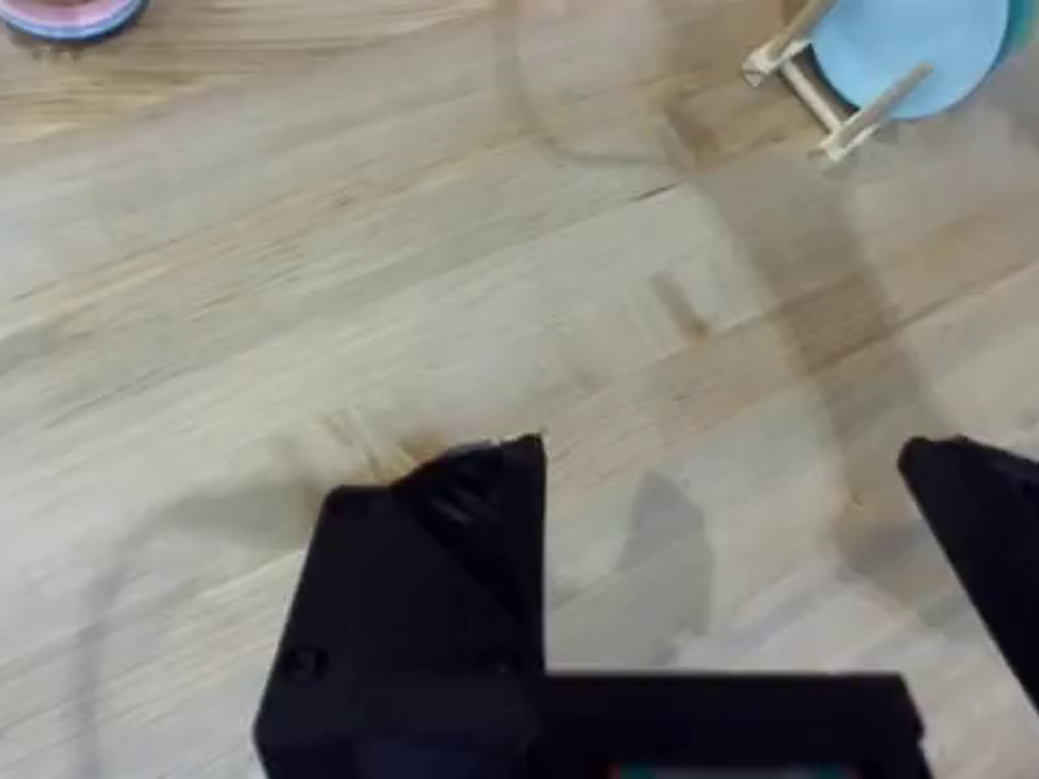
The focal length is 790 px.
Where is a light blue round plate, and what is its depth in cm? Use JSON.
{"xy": [877, 35], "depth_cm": 45.3}
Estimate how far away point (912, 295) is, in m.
0.489
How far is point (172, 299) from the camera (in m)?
0.386
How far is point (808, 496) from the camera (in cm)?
44.5
